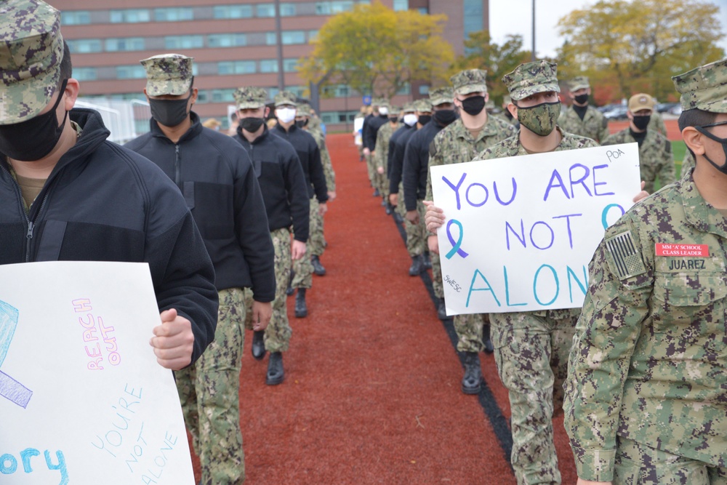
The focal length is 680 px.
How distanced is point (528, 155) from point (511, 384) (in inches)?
49.8

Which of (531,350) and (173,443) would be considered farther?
(531,350)

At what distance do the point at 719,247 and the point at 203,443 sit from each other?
278 centimetres

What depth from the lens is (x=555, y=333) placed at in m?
3.77

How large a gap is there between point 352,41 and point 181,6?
92.9 feet

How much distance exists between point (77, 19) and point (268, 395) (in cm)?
8014

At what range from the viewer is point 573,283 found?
3.76 metres

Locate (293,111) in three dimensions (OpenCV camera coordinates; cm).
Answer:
(-90, -168, 870)

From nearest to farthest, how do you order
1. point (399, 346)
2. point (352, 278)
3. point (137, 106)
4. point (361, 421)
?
point (361, 421) < point (399, 346) < point (352, 278) < point (137, 106)

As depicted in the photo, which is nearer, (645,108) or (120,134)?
(645,108)

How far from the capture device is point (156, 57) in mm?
3803

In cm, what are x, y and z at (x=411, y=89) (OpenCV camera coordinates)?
(531, -1684, 7462)

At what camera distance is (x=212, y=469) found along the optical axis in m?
3.70

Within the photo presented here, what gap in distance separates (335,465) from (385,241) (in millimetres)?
8232

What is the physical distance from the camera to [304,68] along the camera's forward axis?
203 feet

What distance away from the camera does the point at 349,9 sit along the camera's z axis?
72438mm

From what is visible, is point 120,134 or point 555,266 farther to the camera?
point 120,134

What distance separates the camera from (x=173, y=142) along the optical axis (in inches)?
156

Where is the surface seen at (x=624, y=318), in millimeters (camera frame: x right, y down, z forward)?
(820, 240, 2139)

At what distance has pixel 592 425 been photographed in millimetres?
2230

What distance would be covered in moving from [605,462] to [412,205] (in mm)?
5577

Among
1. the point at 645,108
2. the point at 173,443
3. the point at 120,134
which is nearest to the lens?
the point at 173,443

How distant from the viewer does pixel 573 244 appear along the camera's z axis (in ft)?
12.6
